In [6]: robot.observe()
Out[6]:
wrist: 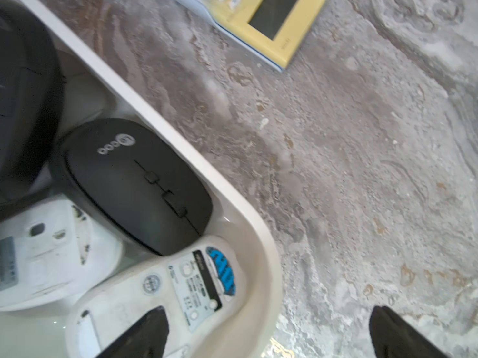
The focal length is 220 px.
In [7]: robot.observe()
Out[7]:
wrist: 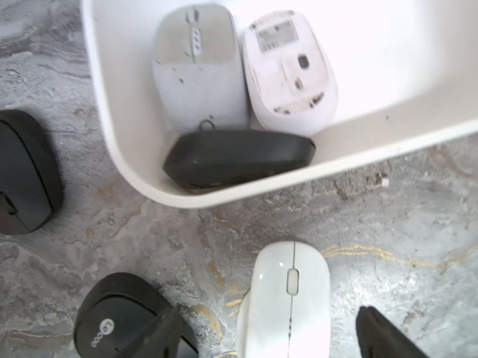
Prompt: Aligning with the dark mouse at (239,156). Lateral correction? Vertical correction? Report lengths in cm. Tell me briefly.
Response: It needs 1.6 centimeters left and 5.1 centimeters up.

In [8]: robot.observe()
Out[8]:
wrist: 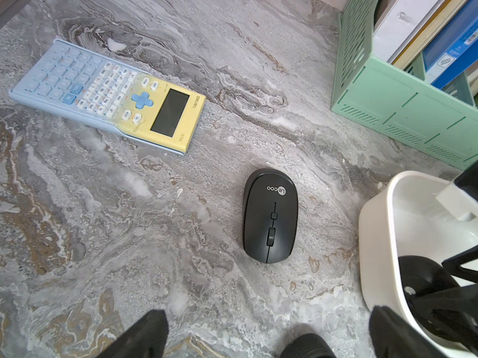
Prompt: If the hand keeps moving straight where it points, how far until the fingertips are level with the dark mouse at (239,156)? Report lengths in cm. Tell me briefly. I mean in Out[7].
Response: Estimated 5.2 centimeters.

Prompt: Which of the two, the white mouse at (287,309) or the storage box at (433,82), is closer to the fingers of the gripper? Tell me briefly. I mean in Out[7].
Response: The white mouse is the nearer one.

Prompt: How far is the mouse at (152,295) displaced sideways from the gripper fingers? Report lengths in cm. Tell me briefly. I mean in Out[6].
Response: That's 7.1 centimeters left.

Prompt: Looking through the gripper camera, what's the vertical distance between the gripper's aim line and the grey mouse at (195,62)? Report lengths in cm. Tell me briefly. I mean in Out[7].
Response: About 9.5 centimeters up.

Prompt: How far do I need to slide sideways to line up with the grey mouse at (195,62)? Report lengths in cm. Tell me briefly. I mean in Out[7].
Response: Roughly 4.7 centimeters left for the grey mouse at (195,62).

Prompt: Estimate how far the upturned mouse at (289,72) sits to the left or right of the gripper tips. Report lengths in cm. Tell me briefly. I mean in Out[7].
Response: 1.4 centimeters right, approximately.

